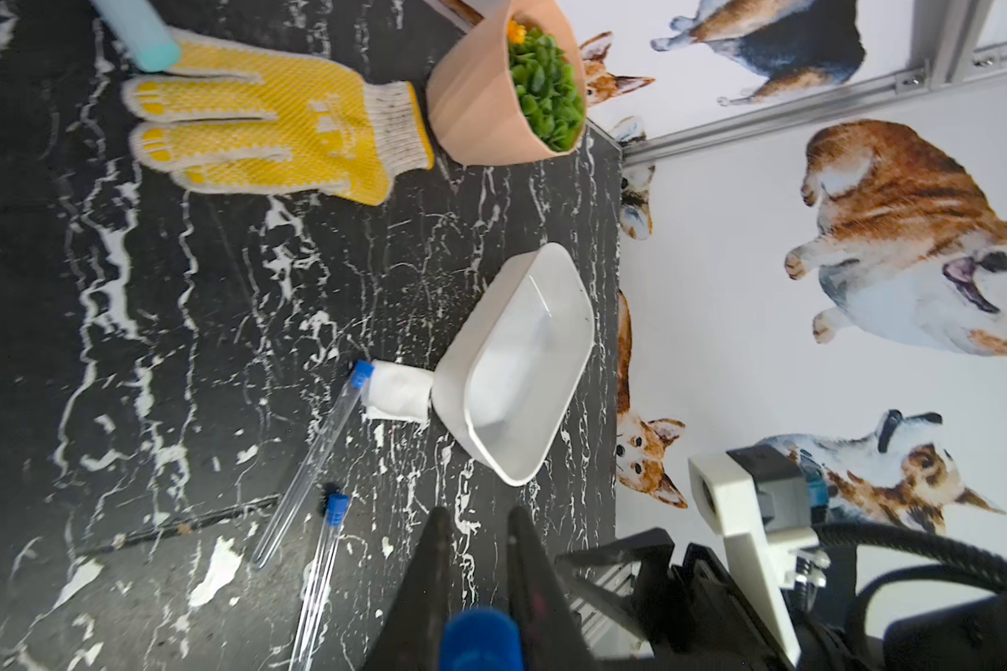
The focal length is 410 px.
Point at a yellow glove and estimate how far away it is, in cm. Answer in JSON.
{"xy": [317, 130], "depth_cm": 32.7}
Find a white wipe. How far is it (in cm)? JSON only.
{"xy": [394, 399], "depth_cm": 37.1}
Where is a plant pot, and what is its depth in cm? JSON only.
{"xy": [479, 122], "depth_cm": 37.5}
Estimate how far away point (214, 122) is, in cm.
27.4
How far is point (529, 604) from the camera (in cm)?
6.6
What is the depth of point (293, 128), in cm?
30.9
